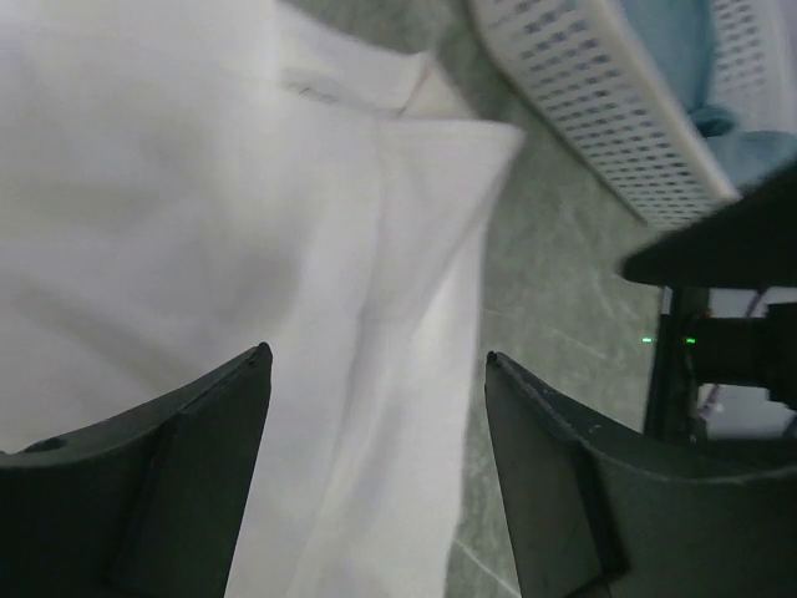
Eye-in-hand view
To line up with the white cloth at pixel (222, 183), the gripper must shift left.
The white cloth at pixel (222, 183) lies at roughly 19 cm from the camera.
